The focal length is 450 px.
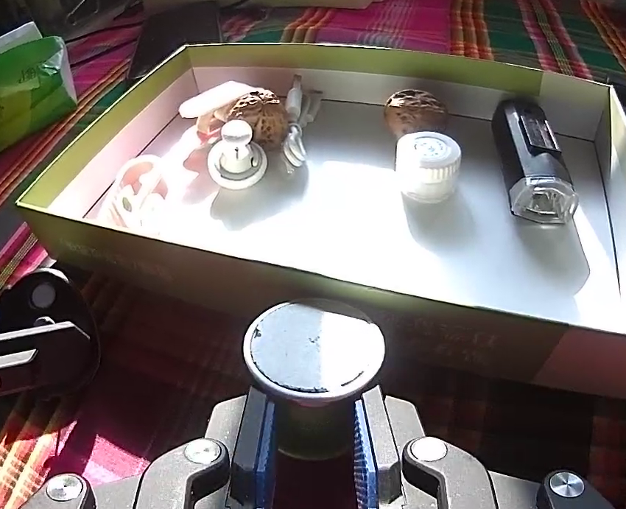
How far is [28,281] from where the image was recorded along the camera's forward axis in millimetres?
143

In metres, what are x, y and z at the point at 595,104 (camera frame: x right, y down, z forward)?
(0.142, -0.075, 0.187)

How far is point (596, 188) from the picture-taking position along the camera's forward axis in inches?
7.12

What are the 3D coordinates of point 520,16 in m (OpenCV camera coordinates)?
(0.189, -0.215, 0.340)

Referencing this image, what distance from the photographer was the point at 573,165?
7.57 inches

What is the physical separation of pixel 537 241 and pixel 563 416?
0.07 m

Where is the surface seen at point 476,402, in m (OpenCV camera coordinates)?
(0.051, 0.046, 0.128)

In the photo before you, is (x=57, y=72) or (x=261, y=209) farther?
(x=57, y=72)

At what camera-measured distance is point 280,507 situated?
0.11 meters

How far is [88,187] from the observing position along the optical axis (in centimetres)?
20.0

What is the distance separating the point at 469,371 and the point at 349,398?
0.181 feet

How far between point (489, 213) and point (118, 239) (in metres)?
0.14

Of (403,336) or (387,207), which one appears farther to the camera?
(387,207)

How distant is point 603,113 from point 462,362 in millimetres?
156

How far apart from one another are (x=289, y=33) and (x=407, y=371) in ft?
0.93

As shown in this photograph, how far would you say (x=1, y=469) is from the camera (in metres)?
0.12

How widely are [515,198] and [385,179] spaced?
0.192 feet

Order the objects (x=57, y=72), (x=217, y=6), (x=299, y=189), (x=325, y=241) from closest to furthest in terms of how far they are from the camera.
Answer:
(x=325, y=241)
(x=299, y=189)
(x=57, y=72)
(x=217, y=6)

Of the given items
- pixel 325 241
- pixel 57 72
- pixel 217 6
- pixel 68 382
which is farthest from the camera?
pixel 217 6

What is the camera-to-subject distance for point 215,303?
0.503 ft

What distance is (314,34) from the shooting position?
1.029ft

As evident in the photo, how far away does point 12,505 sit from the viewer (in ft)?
0.37

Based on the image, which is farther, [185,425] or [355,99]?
[355,99]
